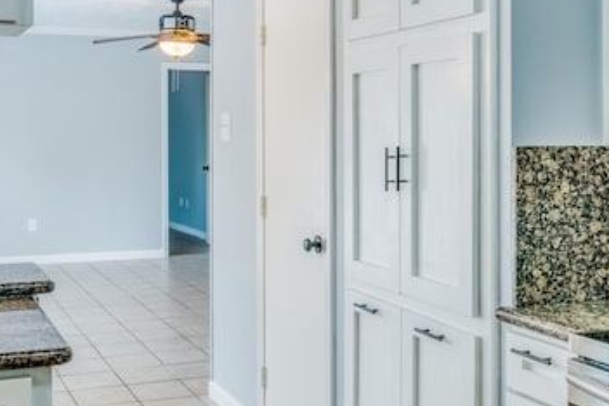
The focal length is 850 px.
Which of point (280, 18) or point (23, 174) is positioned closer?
point (280, 18)

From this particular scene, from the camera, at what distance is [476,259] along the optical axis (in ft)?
7.42

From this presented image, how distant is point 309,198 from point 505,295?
115 cm

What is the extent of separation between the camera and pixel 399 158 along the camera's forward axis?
254 cm

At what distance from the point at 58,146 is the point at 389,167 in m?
6.75

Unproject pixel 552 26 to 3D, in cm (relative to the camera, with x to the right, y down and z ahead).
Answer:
(64, -45, 223)

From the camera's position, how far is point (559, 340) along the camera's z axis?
6.53 feet

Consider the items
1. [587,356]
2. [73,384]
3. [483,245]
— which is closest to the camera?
[587,356]

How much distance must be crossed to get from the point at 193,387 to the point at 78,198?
482cm

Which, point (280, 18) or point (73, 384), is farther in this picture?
point (73, 384)

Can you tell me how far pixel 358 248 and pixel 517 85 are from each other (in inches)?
33.1

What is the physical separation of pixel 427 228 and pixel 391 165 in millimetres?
257

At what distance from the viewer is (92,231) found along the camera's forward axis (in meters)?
8.97

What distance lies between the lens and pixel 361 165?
2770 millimetres

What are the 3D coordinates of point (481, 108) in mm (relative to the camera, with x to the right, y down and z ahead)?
(458, -246, 2241)

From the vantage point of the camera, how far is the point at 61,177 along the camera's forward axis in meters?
8.75

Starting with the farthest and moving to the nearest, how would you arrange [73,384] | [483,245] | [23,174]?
[23,174], [73,384], [483,245]

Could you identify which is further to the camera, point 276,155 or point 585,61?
point 276,155

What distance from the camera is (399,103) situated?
2.54m

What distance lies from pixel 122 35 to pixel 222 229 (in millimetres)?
5260

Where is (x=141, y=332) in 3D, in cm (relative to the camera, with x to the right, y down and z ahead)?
(-112, 88, 576)

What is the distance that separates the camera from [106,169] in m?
8.95

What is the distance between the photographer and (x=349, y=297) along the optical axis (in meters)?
2.85
